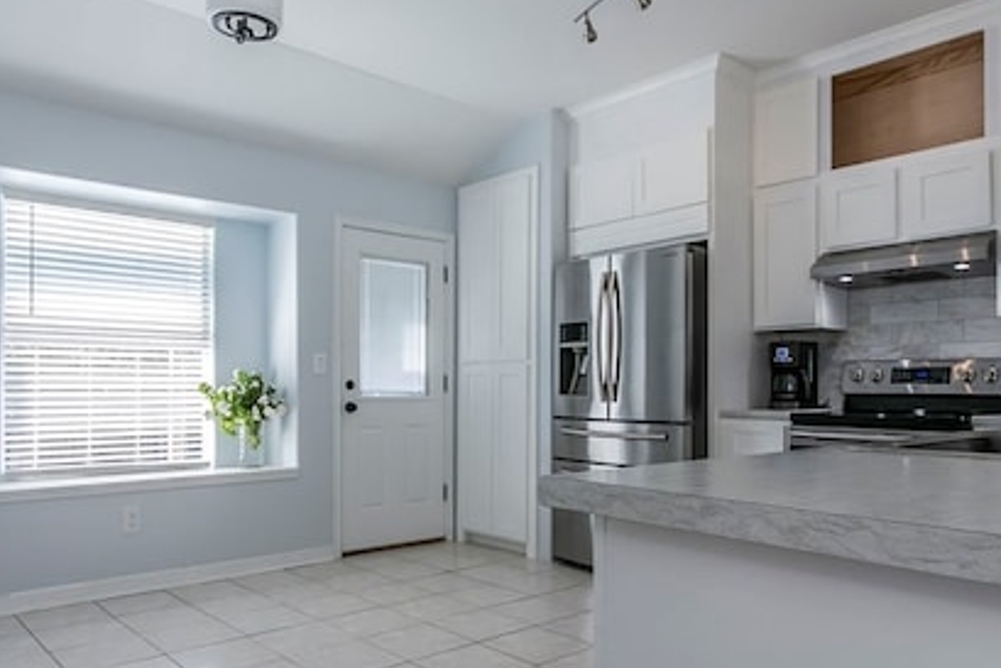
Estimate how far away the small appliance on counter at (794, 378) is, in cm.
409.0
